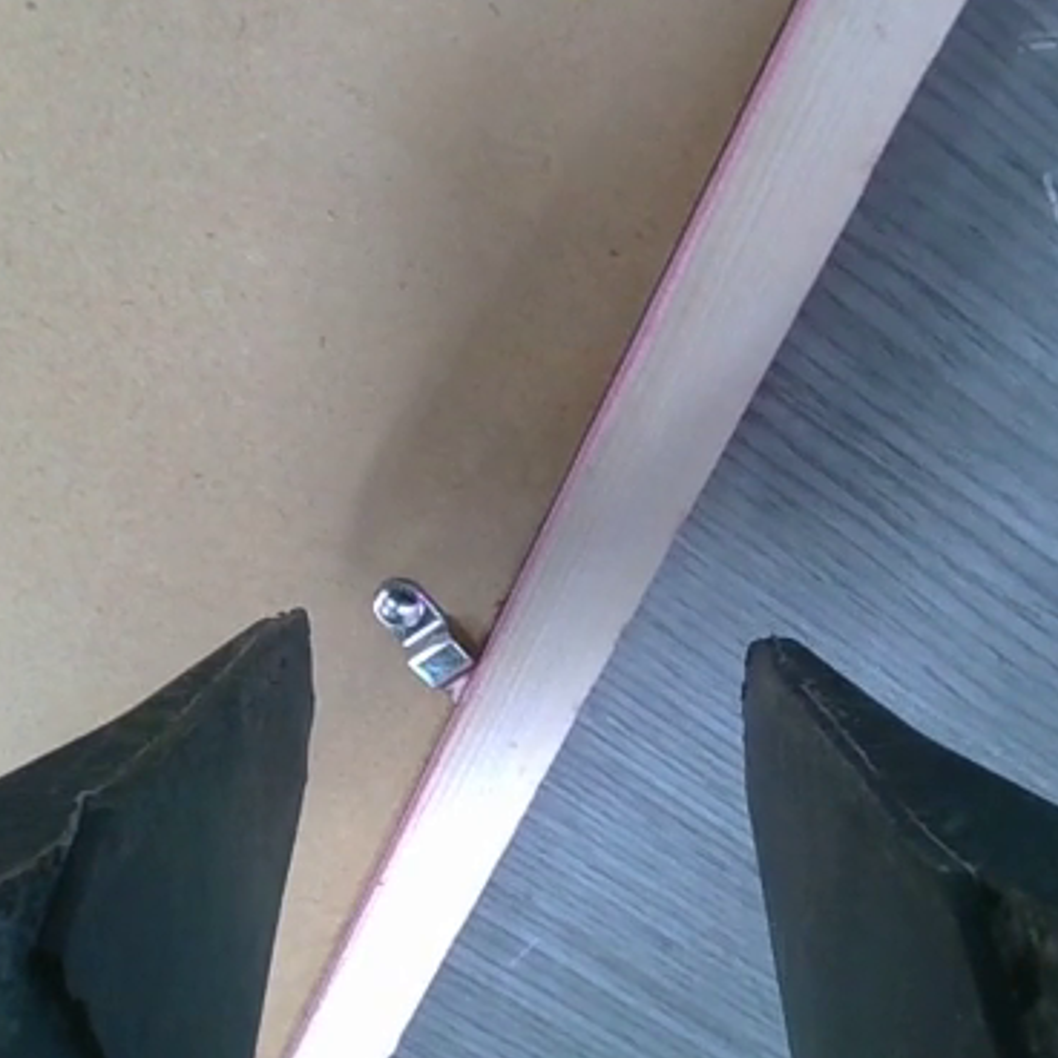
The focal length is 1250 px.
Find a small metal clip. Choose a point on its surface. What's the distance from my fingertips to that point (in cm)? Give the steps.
Where the fingertips would meet: at (516, 654), depth ≈ 14.9 cm
Small metal clip: at (412, 616), depth ≈ 17.2 cm
Forward = object depth − fingertip depth = 17.2 − 14.9 = 2.3 cm
Right of the fingertips ≈ -1.5 cm
Down from the fingertips ≈ -0.3 cm
Distance = √(forward² + right² + down²) = √(2.3² + (-1.5)² + (-0.3)²) = 2.8 cm
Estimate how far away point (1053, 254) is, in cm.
15.2
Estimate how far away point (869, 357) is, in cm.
16.0
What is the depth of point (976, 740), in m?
0.184
